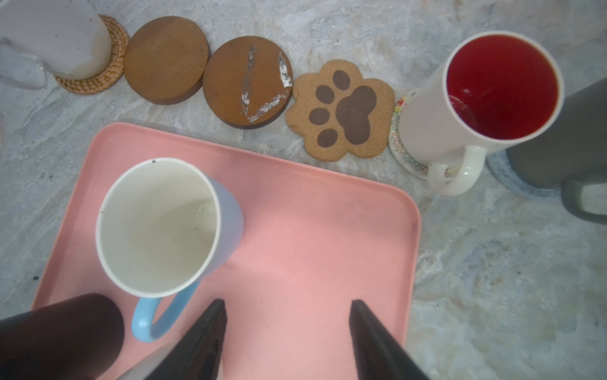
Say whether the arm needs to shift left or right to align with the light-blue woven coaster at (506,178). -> Looks like right.
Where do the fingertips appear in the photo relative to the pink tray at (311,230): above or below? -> The fingertips appear below the pink tray at (311,230) in the photo.
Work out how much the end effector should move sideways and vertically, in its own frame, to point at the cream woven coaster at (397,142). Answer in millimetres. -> The gripper should go 123 millimetres to the right and 24 millimetres up.
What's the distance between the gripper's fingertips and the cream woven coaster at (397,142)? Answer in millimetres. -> 222 millimetres in a straight line.
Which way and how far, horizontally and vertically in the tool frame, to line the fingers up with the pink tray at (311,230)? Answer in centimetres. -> The sideways and vertical offset from the gripper's axis to the pink tray at (311,230) is 2.2 centimetres to the right and 5.5 centimetres down.
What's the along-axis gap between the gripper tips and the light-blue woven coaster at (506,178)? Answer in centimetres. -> The light-blue woven coaster at (506,178): 15.2 centimetres.
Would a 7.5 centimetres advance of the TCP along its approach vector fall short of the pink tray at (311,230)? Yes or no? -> Yes
